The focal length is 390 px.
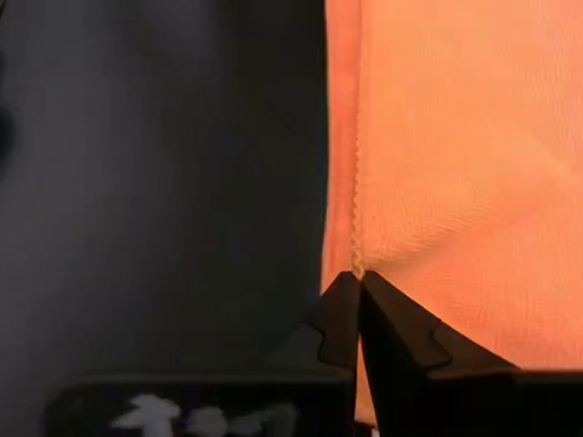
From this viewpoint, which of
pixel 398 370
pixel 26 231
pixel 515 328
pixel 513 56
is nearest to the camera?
pixel 398 370

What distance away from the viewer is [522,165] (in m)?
0.154

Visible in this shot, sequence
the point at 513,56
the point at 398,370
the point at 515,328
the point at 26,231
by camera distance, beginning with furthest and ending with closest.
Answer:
the point at 26,231 > the point at 513,56 > the point at 515,328 > the point at 398,370

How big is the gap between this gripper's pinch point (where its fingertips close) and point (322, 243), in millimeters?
64

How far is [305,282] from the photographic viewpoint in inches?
6.58

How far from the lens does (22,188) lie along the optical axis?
8.60 inches

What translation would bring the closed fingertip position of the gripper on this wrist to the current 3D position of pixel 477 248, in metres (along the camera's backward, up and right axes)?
(-0.040, 0.007, 0.054)

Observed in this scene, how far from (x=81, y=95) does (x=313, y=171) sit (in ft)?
0.483

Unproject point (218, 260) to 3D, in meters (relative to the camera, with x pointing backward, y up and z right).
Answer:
(-0.180, -0.019, -0.033)

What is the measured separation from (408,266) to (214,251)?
8.6cm

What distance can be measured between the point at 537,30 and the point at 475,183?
83mm

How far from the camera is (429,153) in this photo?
0.163m

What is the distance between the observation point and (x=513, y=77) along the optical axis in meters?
0.167

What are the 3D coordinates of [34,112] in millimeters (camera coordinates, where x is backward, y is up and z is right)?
(-237, 61, -148)

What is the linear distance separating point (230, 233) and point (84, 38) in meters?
0.166

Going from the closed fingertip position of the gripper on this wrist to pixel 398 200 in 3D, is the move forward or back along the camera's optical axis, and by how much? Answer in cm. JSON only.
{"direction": "forward", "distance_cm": 4.9}

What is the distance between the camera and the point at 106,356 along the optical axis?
17.5cm

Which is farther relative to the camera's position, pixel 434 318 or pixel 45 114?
pixel 45 114

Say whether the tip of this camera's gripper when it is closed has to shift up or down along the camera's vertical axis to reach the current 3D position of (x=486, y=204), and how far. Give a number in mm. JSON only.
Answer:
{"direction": "up", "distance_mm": 25}

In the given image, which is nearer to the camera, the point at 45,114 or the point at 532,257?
the point at 532,257

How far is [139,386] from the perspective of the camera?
3.6 centimetres

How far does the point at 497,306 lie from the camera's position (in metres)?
0.141

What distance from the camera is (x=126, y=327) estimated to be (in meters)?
0.178

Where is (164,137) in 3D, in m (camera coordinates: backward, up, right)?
(-0.210, 0.042, -0.066)

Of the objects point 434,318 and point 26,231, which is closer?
point 434,318

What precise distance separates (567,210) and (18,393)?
243mm
